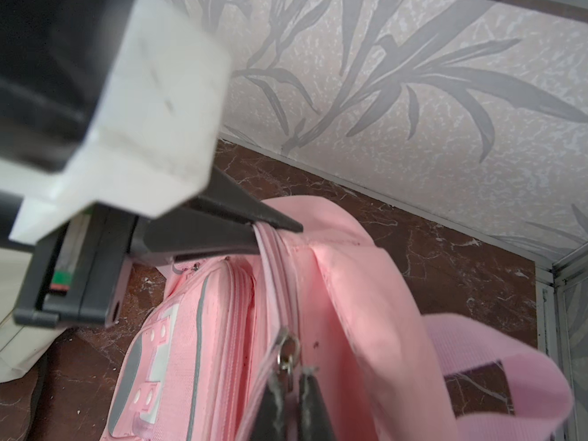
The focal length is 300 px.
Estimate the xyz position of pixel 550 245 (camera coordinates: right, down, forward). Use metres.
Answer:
(0.493, 0.045, 0.588)

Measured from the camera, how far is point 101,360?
43.9 cm

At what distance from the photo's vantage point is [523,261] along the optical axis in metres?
0.577

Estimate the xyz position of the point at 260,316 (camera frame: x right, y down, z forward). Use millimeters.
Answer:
(-15, 39, 134)

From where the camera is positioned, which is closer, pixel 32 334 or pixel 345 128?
pixel 32 334

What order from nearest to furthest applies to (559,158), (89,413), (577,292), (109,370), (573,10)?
1. (573,10)
2. (89,413)
3. (109,370)
4. (559,158)
5. (577,292)

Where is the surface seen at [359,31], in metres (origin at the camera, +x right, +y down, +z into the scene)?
(0.100, -0.272, 0.463)

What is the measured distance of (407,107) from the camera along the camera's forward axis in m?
0.516

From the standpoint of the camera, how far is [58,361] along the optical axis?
1.427 feet

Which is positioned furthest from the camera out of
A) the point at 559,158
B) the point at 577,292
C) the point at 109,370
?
the point at 577,292

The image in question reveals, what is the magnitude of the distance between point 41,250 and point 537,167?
63.2 centimetres

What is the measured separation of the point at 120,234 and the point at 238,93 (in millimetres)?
594

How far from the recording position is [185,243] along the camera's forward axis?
0.120 meters

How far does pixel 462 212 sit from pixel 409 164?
149mm

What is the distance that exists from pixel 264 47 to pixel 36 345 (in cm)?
55.8

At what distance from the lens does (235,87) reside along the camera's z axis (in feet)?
2.069

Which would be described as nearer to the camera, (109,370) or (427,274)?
(109,370)

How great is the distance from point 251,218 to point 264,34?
490 mm

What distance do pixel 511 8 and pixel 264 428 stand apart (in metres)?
0.502

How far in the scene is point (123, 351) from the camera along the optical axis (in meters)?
0.447

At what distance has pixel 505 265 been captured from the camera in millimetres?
570

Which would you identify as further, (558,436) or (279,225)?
(558,436)

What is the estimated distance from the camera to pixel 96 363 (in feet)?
1.433
